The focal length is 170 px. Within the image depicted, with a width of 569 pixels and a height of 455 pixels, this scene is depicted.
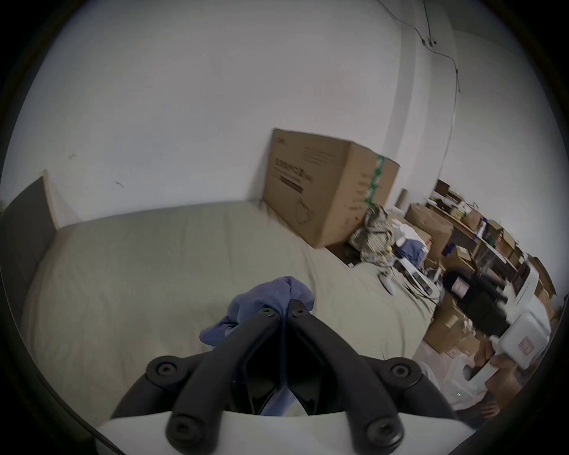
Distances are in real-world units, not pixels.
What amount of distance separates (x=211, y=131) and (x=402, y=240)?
49.49 inches

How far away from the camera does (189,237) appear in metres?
0.642

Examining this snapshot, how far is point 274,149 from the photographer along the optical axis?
0.972 metres

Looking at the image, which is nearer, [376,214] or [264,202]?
[376,214]

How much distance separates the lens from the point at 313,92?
898 mm

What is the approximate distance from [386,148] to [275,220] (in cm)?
171.2

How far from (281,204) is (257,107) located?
0.605 metres

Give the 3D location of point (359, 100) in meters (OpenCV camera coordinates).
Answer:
(0.648, -1.117, 1.096)

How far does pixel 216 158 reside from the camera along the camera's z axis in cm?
86.2

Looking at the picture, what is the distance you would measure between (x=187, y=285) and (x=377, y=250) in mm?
794

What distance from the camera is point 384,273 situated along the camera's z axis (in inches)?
25.72

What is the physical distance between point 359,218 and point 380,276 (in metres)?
0.320

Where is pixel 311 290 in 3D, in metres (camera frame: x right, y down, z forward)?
(0.092, 0.213, 0.545)

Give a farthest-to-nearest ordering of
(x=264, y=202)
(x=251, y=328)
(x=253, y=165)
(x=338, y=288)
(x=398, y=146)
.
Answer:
(x=398, y=146) > (x=264, y=202) > (x=253, y=165) > (x=338, y=288) > (x=251, y=328)

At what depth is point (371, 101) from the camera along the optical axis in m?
1.160

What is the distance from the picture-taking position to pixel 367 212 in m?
0.833

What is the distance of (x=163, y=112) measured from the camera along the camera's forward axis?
0.561 m

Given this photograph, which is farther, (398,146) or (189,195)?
(398,146)

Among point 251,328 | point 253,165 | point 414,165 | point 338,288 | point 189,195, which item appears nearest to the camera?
point 251,328

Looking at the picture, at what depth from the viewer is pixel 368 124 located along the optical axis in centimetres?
130.9

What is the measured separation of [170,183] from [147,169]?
16.3cm

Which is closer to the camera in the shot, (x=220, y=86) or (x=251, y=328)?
(x=251, y=328)

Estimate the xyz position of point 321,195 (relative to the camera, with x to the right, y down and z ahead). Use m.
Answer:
(0.159, -0.140, 0.700)
